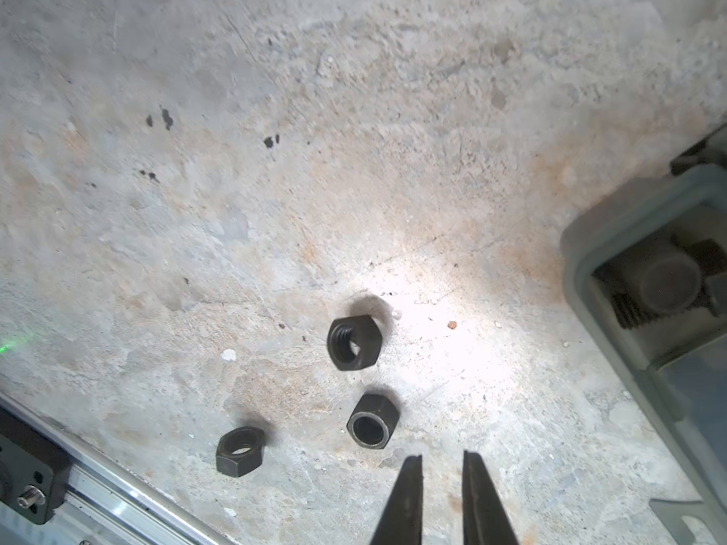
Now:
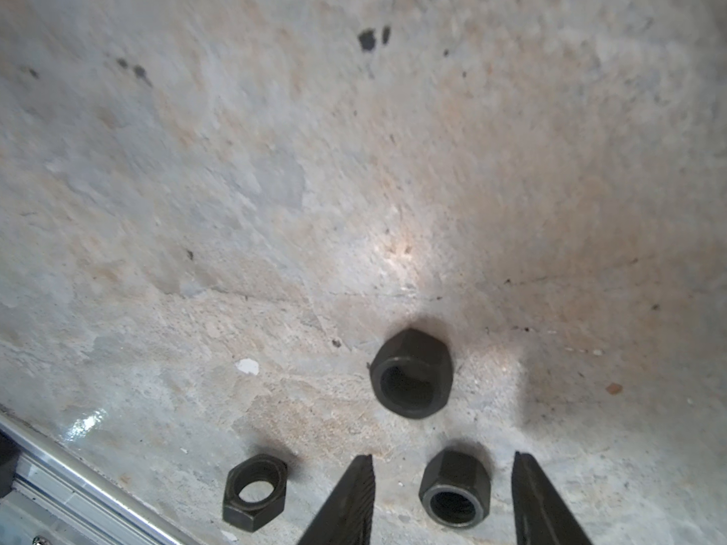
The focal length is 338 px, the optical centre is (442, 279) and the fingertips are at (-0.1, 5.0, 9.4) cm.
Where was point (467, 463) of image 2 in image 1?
[376, 398]
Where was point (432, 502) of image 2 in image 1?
[355, 429]
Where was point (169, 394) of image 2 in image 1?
[179, 388]
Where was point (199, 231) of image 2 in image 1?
[191, 264]
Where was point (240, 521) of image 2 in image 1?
[228, 468]
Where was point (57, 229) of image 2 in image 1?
[104, 278]
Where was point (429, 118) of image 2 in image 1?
[307, 177]
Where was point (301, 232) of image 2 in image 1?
[250, 254]
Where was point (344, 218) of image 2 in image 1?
[273, 241]
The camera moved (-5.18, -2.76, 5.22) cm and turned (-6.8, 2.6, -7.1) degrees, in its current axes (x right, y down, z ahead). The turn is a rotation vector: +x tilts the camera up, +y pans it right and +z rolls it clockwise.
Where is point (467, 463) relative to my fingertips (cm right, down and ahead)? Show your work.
Match in image 1: (376, 398)
Lens distortion: small
With the camera's turn undone = (376, 398) rotated by (6.8, -2.6, 7.1) degrees = (351, 346)
Shift in y = 346 - 463 = -117 px
Pixels from centre = 346 - 279 = 67 px
Depth = (focal length · move down - pixels from centre · move ahead) / shift = (338 · (-2.76) - 67 · 5.22) / (-117) = (-932.88 - 349.74) / (-117) = -1282.62 / (-117) = 11.0 cm
Right of the camera ≈ 0.8 cm
Down from the camera ≈ 5.6 cm
Offset = (right, down, depth) - fingertips = (0.8, 5.6, 11.0) - (-0.1, 5.0, 9.4) = (0.9, 0.6, 1.6) cm
Is that point where the fingertips would close? maybe
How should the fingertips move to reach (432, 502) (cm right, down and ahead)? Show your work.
Match in image 1: (355, 429)
Lens distortion: small
With the camera's turn undone = (355, 429) rotated by (6.8, -2.6, 7.1) degrees = (327, 373)
Shift in y = 373 - 502 = -129 px
Pixels from centre = 373 - 279 = 94 px
Depth = (focal length · move down - pixels from centre · move ahead) / shift = (338 · (-2.76) - 94 · 5.22) / (-129) = (-932.88 - 490.68) / (-129) = -1423.56 / (-129) = 11.0 cm
Right of the camera ≈ -0.3 cm
Down from the camera ≈ 6.7 cm
Offset = (right, down, depth) - fingertips = (-0.3, 6.7, 11.0) - (-0.1, 5.0, 9.4) = (-0.2, 1.7, 1.6) cm
Is that point where the fingertips would close? no
